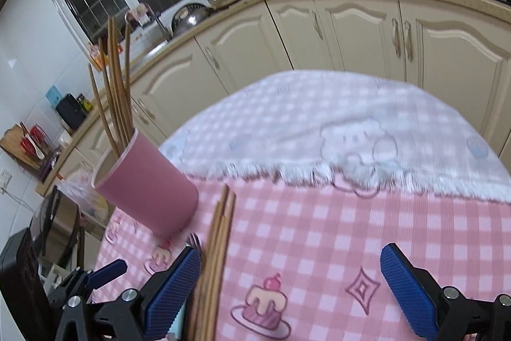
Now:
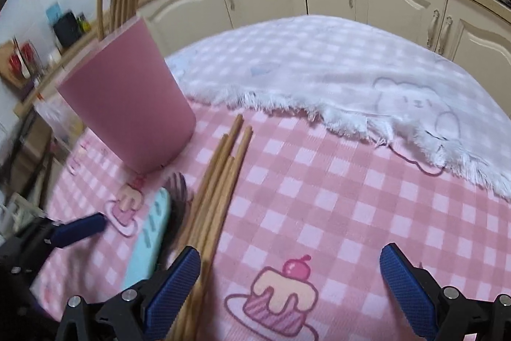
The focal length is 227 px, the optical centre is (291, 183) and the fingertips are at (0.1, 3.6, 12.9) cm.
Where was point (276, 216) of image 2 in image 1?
[256, 251]
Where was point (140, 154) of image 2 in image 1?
[163, 224]
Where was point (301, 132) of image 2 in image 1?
[267, 189]
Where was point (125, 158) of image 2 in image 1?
[152, 227]
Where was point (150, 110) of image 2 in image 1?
[163, 195]
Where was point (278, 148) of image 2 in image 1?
[254, 204]
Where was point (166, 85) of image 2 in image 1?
[171, 174]
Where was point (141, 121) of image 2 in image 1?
[159, 203]
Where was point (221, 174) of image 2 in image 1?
[219, 229]
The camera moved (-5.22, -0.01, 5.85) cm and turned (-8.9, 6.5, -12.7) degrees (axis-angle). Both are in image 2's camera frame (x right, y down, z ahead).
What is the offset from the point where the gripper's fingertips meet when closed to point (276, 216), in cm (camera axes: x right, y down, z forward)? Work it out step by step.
In image 1: (256, 251)
Lens distortion: small
With the camera's turn undone = (256, 251) rotated by (8.9, -6.5, 12.7) degrees = (220, 204)
Disparity in x = 220 - 276 = -56 px
Pixels from centre = 220 - 291 = -71 px
Depth = (focal length * move right - pixels from centre * move ahead) / disparity = (227 * (-5.22) - (-71) * 5.85) / (-56) = (-1184.94 - (-415.35)) / (-56) = -769.59 / (-56) = 13.7 cm
Right of the camera = (x - centre x) * depth / focal length = (276 - 291) * 13.7 / 227 = -0.9 cm
Down from the camera = (y - centre y) * depth / focal length = (216 - 183) * 13.7 / 227 = 2.0 cm
Offset = (right, down, depth) - fingertips = (-0.9, 2.0, 13.7) - (0.1, 3.6, 12.9) = (-1.0, -1.6, 0.8) cm
Between the fingers? maybe
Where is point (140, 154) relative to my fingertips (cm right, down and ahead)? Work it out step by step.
In image 1: (163, 224)
Lens distortion: large, but it mostly cancels out here
With the camera's turn undone = (163, 224) rotated by (8.9, -6.5, 12.7) degrees = (125, 156)
Disparity in x = 125 - 140 = -15 px
Pixels from centre = 125 - 291 = -166 px
Depth = (focal length * move right - pixels from centre * move ahead) / disparity = (227 * (-5.22) - (-166) * 5.85) / (-15) = (-1184.94 - (-971.1)) / (-15) = -213.84 / (-15) = 14.3 cm
Right of the camera: about -11.4 cm
Down from the camera: about -2.2 cm
Offset = (right, down, depth) - fingertips = (-11.4, -2.2, 14.3) - (0.1, 3.6, 12.9) = (-11.5, -5.8, 1.4) cm
Between the fingers? no
